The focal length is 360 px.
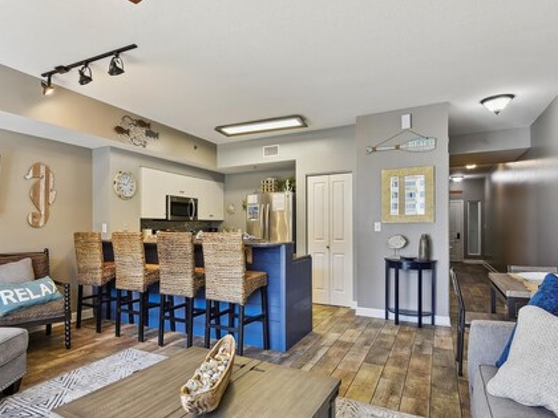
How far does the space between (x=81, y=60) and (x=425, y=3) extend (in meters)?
2.72

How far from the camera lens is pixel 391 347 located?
11.8ft

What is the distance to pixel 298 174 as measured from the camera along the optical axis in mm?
5745

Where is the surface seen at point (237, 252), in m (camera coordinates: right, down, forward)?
(-0.38, 0.39, 3.08)

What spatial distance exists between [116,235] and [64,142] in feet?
5.35

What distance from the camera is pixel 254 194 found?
6189 mm

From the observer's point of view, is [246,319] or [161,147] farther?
[161,147]

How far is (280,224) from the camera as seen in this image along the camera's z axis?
582 cm

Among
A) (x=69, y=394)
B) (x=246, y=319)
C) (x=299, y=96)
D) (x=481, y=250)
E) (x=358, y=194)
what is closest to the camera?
(x=69, y=394)

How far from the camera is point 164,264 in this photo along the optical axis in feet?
11.2

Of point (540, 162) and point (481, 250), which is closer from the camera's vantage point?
point (540, 162)

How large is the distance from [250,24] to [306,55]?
0.67 metres

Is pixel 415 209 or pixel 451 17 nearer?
pixel 451 17

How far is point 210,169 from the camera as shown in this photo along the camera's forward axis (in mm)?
6271

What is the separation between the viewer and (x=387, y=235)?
15.6 feet

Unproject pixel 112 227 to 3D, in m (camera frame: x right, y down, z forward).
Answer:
(-2.23, 0.25, 4.52)

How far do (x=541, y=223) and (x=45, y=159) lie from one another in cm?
620

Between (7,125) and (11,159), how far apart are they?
0.41 metres

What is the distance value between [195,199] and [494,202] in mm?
7429

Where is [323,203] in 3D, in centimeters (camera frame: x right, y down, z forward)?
(64, -7, 558)

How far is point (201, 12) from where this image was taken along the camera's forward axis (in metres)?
2.46

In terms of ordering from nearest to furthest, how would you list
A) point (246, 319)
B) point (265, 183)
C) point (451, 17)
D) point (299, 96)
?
point (451, 17), point (246, 319), point (299, 96), point (265, 183)

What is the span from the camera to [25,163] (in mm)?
3821
